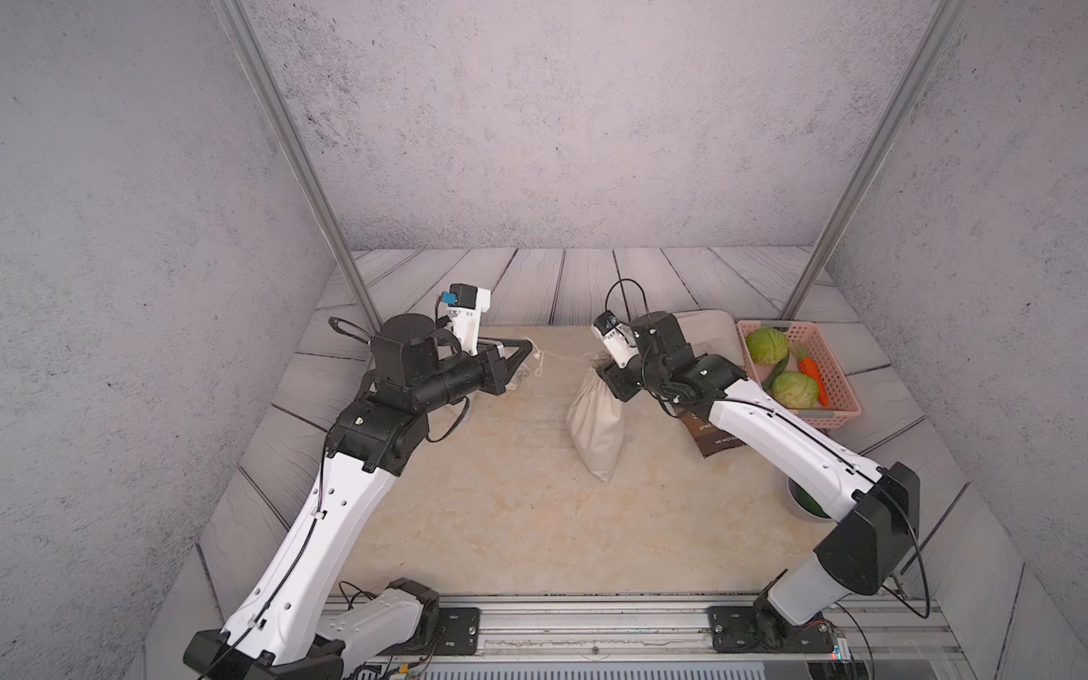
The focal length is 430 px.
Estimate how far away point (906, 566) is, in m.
0.835
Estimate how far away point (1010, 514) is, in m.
0.647
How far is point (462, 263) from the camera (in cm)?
111.4
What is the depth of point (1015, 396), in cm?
63.7
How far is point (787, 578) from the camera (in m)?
0.600
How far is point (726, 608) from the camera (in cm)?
76.1
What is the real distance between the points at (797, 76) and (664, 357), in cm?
64.0
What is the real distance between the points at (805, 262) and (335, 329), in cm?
110.9
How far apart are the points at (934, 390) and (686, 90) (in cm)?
71.8
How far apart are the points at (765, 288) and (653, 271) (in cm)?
32.6
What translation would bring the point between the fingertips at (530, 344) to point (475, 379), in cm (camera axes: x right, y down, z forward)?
-6.7, 4.9, -8.1
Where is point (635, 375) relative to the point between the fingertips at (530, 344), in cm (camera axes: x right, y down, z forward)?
16.4, 4.8, 4.5
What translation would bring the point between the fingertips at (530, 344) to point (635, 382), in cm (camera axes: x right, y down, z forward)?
16.5, 6.0, 5.2
